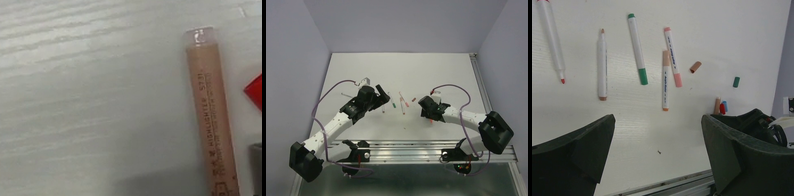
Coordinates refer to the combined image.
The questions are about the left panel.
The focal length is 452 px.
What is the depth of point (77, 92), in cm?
16.4
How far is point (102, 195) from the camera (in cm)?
17.3
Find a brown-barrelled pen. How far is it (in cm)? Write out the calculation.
Position in the image: (215, 167)
Edges: (206, 171), (235, 167)
Apparent size = sqrt((235 - 206)**2 + (171 - 167)**2) = 29 px
Real size ~ 1.1 cm
Depth = focal length * real size / apparent size = 452 * 1.1 / 29 = 17.1 cm
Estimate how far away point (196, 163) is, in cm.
16.9
